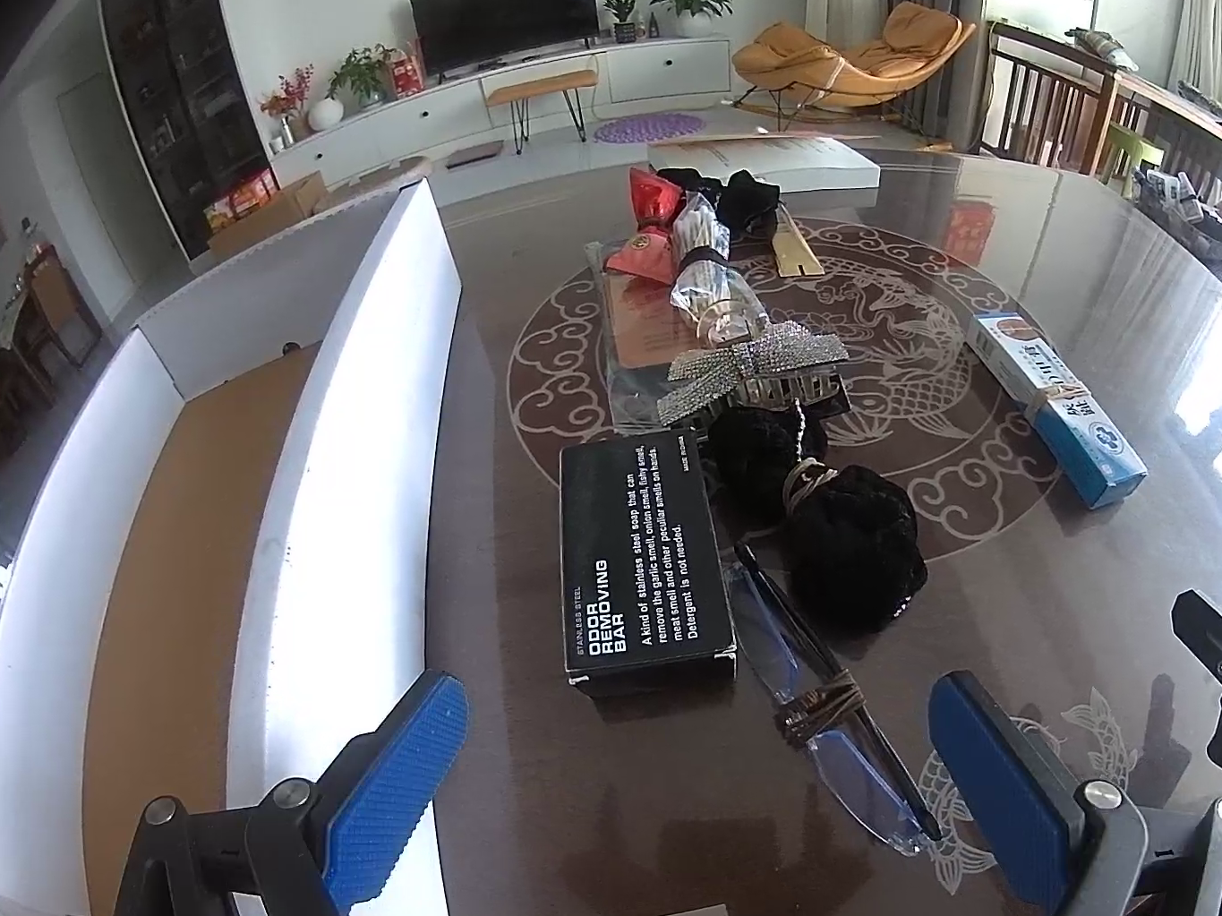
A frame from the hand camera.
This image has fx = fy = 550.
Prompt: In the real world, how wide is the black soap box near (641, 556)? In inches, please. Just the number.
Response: 2

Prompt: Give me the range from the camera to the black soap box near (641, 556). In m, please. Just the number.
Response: 0.20

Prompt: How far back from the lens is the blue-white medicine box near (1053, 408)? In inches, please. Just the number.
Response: 10

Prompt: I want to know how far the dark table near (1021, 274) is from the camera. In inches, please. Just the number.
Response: 15

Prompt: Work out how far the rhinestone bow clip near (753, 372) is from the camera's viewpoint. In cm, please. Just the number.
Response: 24

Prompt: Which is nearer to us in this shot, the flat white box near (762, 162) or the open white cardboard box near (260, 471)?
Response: open white cardboard box

